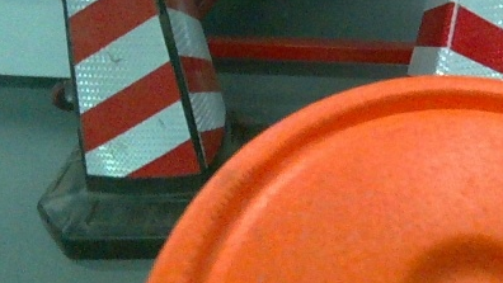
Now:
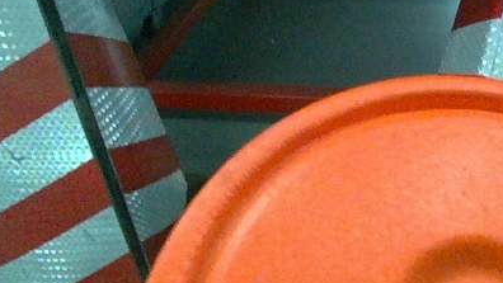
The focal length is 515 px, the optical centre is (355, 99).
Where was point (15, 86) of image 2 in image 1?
[119, 4]
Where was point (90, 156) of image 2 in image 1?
[168, 59]
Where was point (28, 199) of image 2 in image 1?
[120, 93]
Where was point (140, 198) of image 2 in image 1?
[198, 100]
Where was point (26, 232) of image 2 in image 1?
[116, 120]
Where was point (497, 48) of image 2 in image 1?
out of view
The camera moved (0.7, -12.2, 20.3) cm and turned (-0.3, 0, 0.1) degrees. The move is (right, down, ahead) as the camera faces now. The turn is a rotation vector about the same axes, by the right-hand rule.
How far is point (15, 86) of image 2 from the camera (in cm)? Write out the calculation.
Same point in image 1: (119, 4)
Lens distortion: small
Corrected for the turn = (119, 4) rotated by (0.3, 0, -0.1) degrees = (119, 2)
Parallax in x = 119 - 15 = 104 px
Pixels from centre = 119 - 355 = -236 px
Depth = (focal length * move right - pixels from centre * move ahead) / parallax = (515 * 0.7 - (-236) * 20.3) / 104 = (360.5 - (-4790.8)) / 104 = 5151.3 / 104 = 49.5 cm
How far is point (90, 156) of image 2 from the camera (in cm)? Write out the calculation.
Same point in image 1: (168, 59)
Lens distortion: small
Corrected for the turn = (168, 59) rotated by (0.3, 0, -0.1) degrees = (168, 57)
Parallax in y = 57 - 156 = -99 px
Pixels from centre = 57 - 99 = -42 px
Depth = (focal length * move down - pixels from centre * move ahead) / parallax = (515 * (-12.2) - (-42) * 20.3) / (-99) = (-6283 - (-852.6)) / (-99) = -5430.4 / (-99) = 54.9 cm
